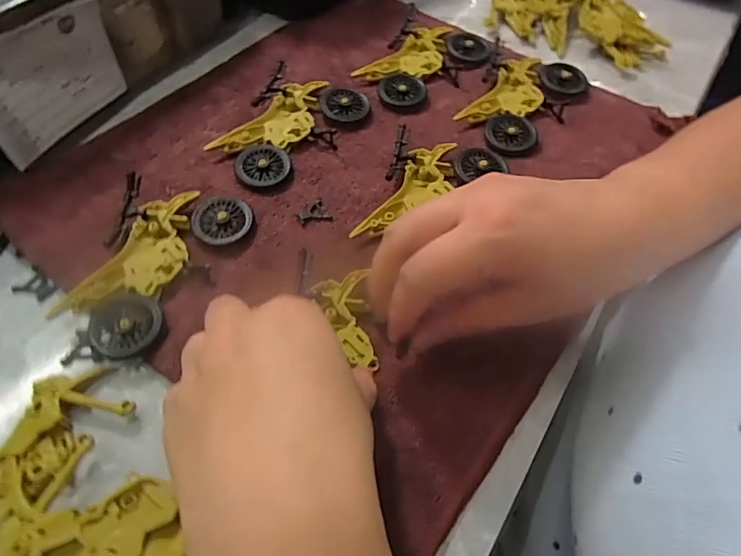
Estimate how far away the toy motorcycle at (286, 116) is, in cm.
36.8
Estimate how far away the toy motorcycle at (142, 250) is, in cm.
29.3
